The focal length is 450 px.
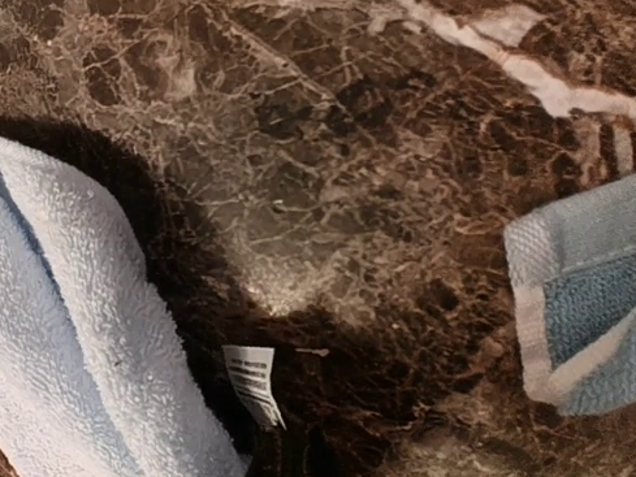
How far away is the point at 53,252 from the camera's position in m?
0.105

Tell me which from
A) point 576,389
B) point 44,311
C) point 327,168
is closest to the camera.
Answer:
point 576,389

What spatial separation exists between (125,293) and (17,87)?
0.087 m

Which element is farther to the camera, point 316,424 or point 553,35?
point 316,424

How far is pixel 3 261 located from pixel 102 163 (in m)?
0.047

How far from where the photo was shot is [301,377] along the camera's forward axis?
109 millimetres

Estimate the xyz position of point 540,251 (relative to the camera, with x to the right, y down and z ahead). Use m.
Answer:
(0.043, 0.003, 0.078)

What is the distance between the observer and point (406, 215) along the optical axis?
0.091 meters

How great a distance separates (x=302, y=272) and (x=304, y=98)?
0.039m

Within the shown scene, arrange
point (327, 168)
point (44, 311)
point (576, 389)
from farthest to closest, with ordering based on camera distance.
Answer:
point (44, 311) → point (327, 168) → point (576, 389)

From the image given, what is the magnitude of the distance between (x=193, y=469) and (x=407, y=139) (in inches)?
3.80

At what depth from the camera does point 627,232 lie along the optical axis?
7.2cm

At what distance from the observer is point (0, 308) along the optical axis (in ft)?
0.380

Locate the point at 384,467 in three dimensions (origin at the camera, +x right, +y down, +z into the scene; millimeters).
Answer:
(18, 61, 107)

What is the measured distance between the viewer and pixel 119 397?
0.333 feet

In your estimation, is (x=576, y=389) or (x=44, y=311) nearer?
(x=576, y=389)

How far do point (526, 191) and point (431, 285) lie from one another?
28 mm

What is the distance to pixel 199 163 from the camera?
0.343 ft

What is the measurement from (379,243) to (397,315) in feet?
0.055

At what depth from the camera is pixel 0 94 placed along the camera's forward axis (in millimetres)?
126

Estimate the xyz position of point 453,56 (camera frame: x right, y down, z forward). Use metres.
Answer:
(0.027, -0.036, 0.081)

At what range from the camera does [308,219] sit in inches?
3.88

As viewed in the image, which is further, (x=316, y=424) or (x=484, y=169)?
(x=316, y=424)
